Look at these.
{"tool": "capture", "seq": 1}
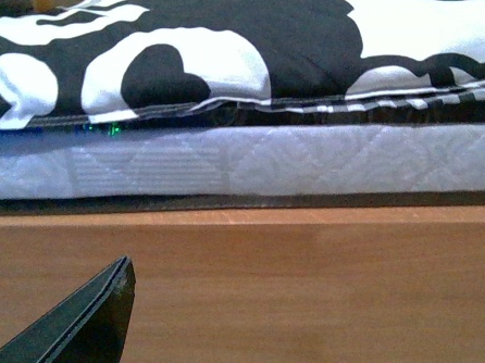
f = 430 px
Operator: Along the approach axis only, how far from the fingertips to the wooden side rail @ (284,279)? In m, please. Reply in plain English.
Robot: The remaining forward travel before the fingers are even with the wooden side rail @ (284,279) is 0.159 m.
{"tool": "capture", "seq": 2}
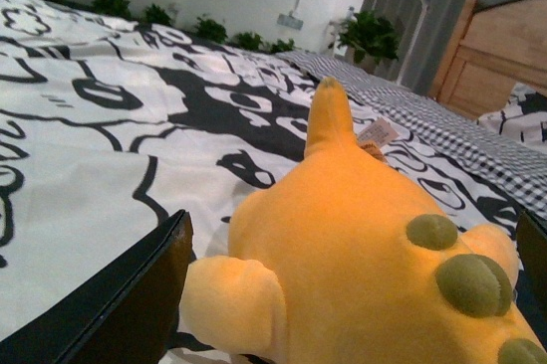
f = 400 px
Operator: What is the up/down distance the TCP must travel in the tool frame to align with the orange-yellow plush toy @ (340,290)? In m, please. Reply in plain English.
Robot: The end-effector-frame vertical offset from the gripper line to the orange-yellow plush toy @ (340,290) comes out to 0.058 m down.
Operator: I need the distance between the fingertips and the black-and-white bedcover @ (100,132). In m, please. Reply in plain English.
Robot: The distance from the fingertips to the black-and-white bedcover @ (100,132) is 0.386 m.
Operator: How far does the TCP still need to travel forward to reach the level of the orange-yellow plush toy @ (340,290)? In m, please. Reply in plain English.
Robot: The orange-yellow plush toy @ (340,290) lies ahead of the gripper tips, along the gripper axis, by 0.026 m.
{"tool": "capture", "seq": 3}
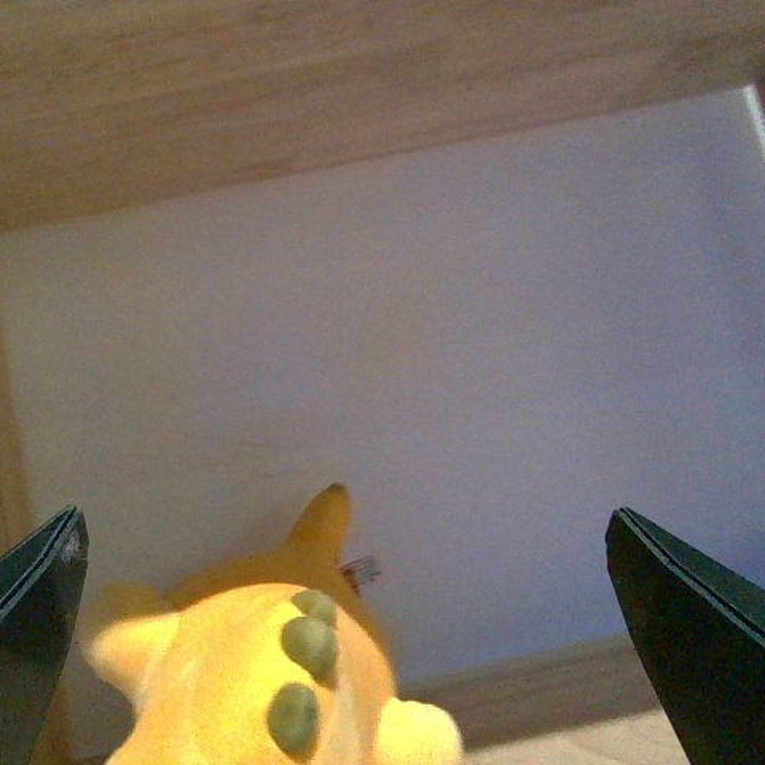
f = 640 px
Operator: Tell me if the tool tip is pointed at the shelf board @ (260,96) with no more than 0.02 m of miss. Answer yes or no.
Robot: No
